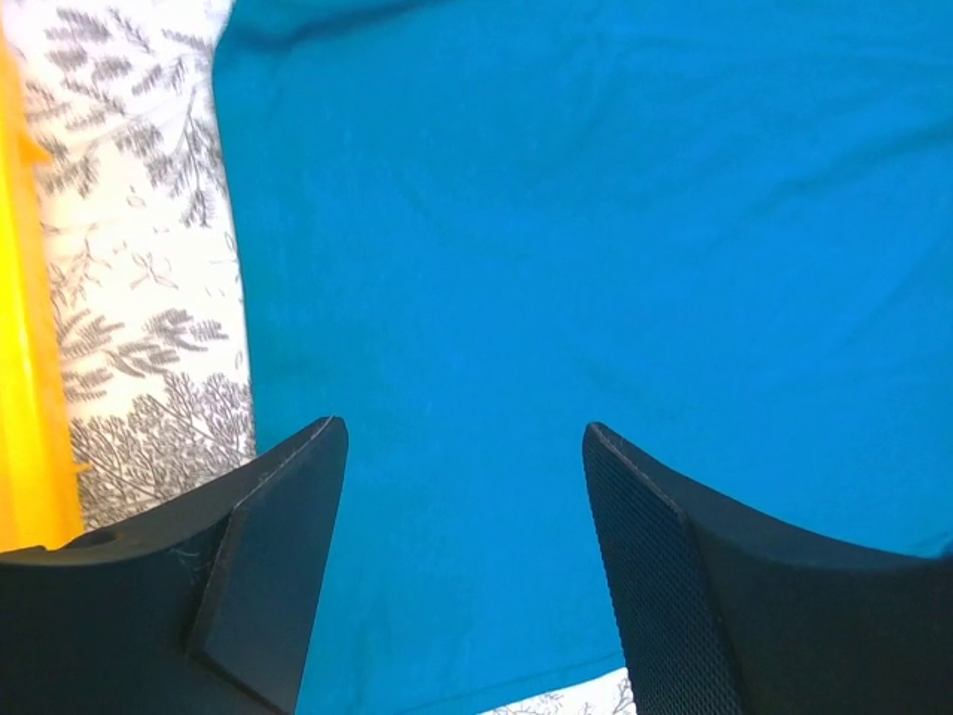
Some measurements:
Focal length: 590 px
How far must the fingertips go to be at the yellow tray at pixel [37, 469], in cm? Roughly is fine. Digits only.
15

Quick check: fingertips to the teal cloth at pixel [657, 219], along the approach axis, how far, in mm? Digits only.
181

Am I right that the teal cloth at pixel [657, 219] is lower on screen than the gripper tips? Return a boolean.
false

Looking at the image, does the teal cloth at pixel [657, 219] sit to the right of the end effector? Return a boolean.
true

